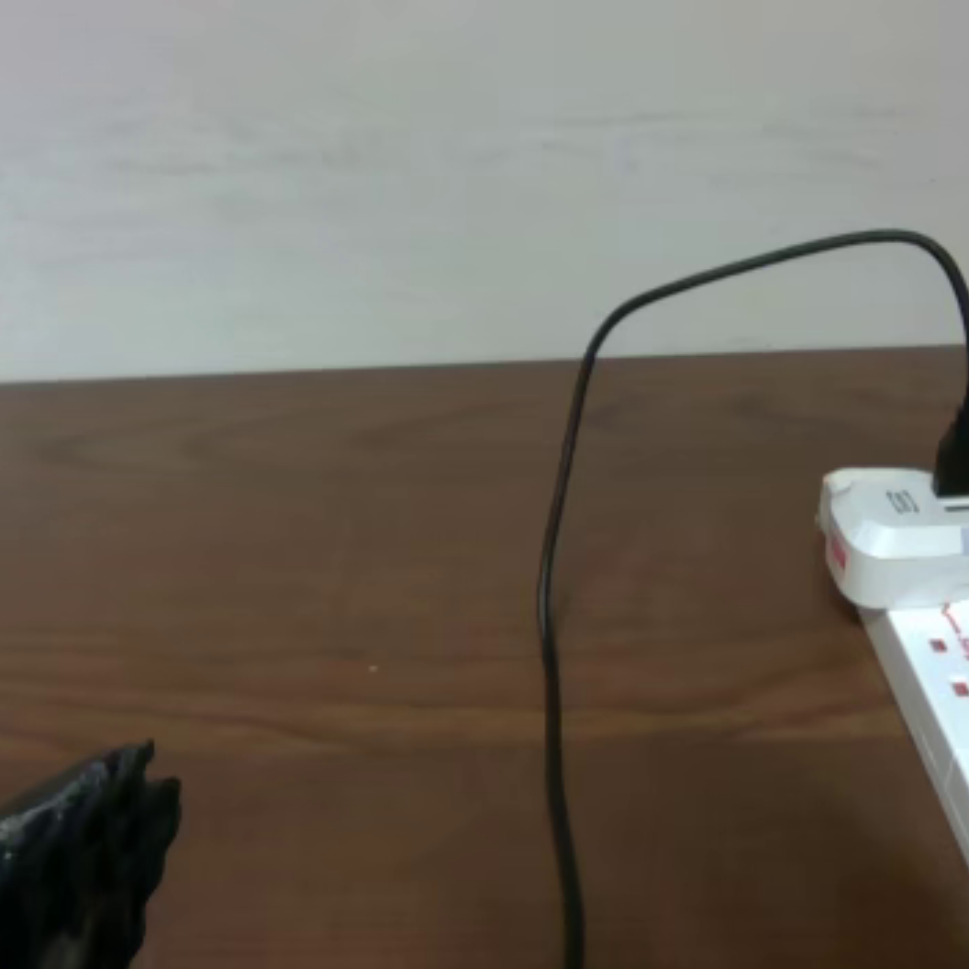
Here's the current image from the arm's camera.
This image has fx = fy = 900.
* **the black plug along-axis offset from the gripper tips:** 0.244 meters.
* **sideways move to the black plug:** Right: 0.143 meters.
